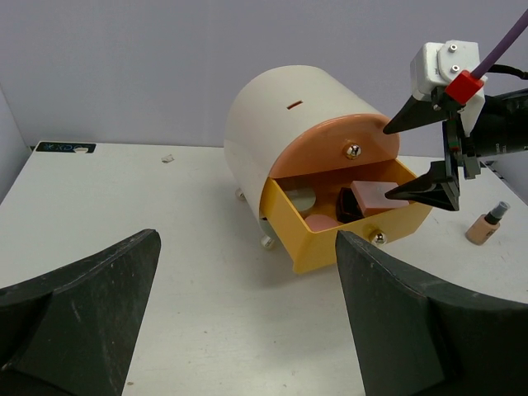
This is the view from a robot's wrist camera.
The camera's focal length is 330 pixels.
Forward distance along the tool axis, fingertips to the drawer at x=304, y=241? 12.1 cm
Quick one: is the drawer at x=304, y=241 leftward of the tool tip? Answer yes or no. no
